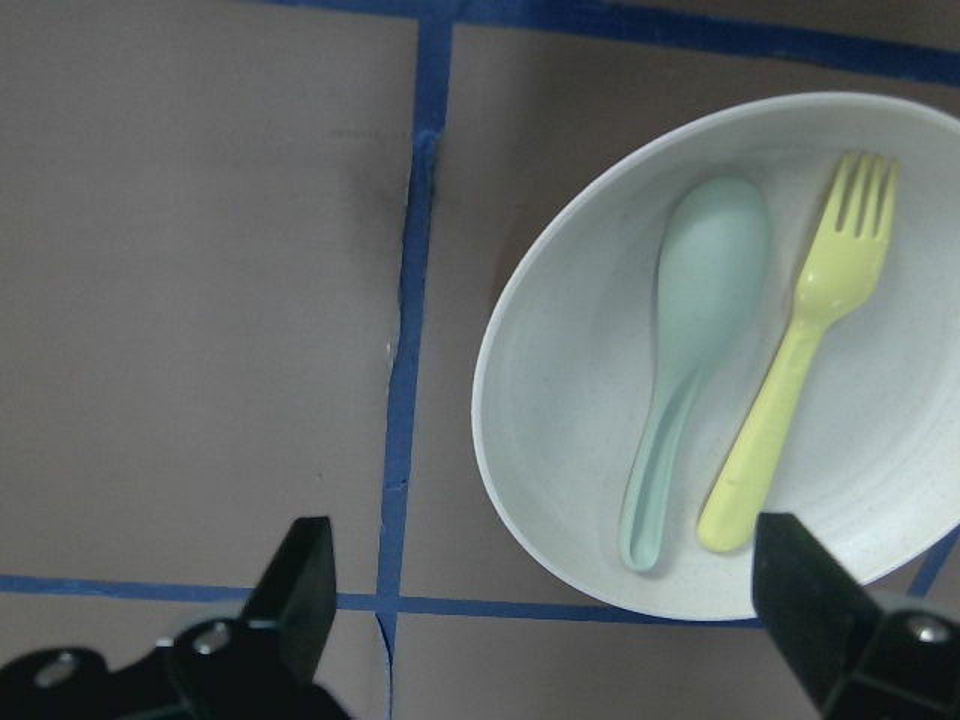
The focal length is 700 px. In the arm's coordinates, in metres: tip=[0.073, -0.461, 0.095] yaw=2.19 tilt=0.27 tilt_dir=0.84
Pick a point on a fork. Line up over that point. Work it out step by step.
Fork: at (848, 251)
Going straight down, the gripper lands at: (514, 355)
Gap right in the picture ≈ 0.106 m
Gap up in the picture ≈ 0.034 m
Picture right, in the arm's axes = (cos(yaw), sin(yaw)) = (cos(2.19), sin(2.19)) = (-0.580, 0.814)
Picture up, in the arm's axes = (-sin(yaw), cos(yaw)) = (-0.814, -0.580)
Move = gap right × picture right + gap up × picture up = 0.106 × (-0.580, 0.814) + 0.034 × (-0.814, -0.580) = (-0.089, 0.067) m
Target = tip + move = (0.073, -0.461) + (-0.089, 0.067) = (-0.016, -0.394) m
Length of the move = √((-0.089)² + 0.067²) = 0.111 m
Lined up before the move (within 0.02 m)? 0.111 ≥ 0.02, so no
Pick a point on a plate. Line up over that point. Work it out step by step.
Plate: at (867, 473)
Going straight down, the gripper lands at: (514, 355)
Gap right in the picture ≈ 0.140 m
Gap up in the picture ≈ -0.063 m
Picture right, in the arm's axes = (cos(yaw), sin(yaw)) = (cos(2.19), sin(2.19)) = (-0.580, 0.814)
Picture up, in the arm's axes = (-sin(yaw), cos(yaw)) = (-0.814, -0.580)
Move = gap right × picture right + gap up × picture up = 0.140 × (-0.580, 0.814) + (-0.063) × (-0.814, -0.580) = (-0.030, 0.150) m
Target = tip + move = (0.073, -0.461) + (-0.030, 0.150) = (0.043, -0.311) m
Length of the move = √((-0.030)² + 0.150²) = 0.153 m
Lined up before the move (within 0.02 m)? 0.153 ≥ 0.02, so no
